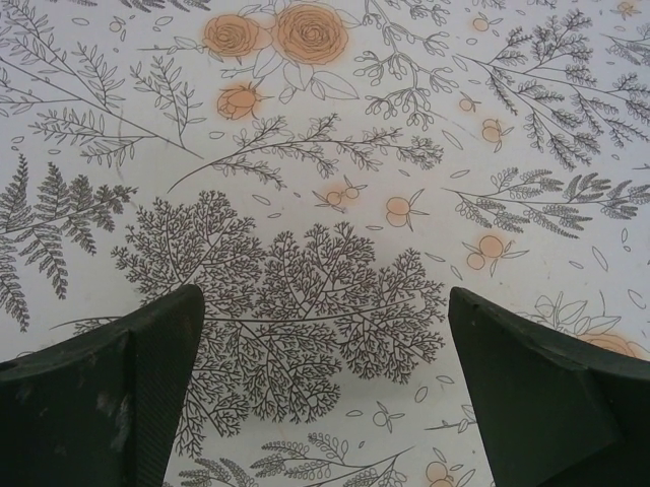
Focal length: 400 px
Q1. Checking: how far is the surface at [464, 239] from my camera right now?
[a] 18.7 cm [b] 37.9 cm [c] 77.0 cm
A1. [a]

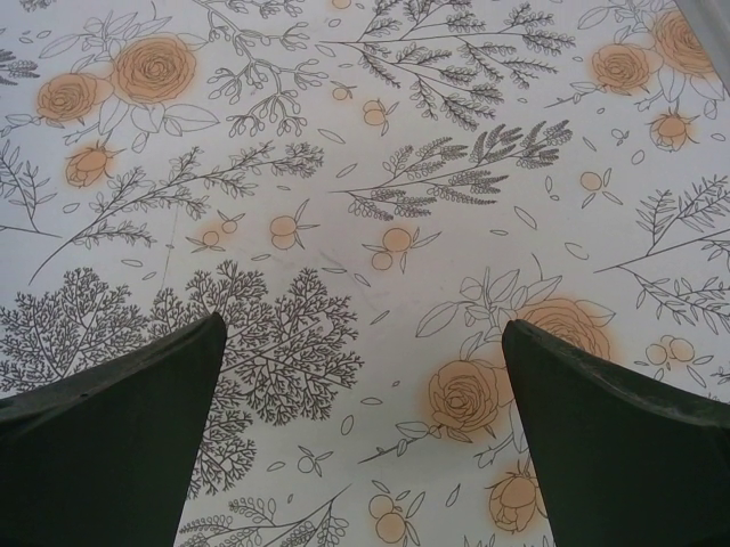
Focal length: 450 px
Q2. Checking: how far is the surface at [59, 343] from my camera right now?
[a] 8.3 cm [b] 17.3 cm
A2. [b]

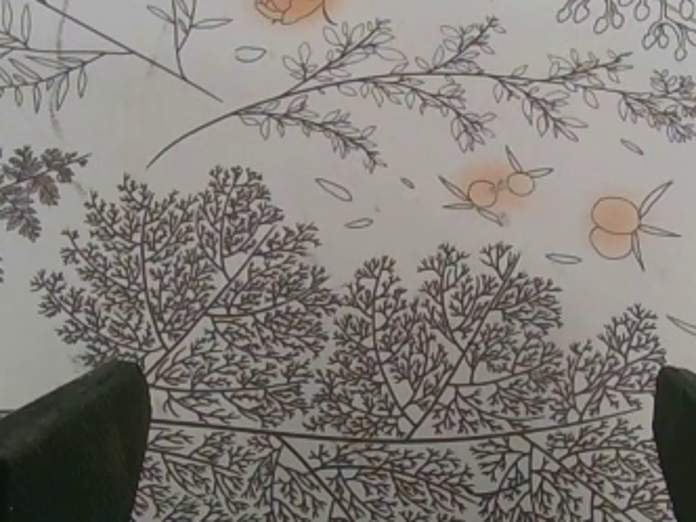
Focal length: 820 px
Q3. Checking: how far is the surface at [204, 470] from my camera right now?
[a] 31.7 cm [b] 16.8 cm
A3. [b]

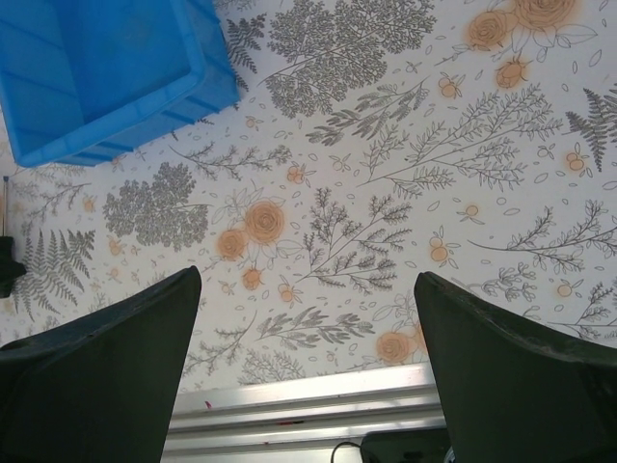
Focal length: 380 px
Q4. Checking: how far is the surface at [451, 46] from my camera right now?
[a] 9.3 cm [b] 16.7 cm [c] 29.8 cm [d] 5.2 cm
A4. [c]

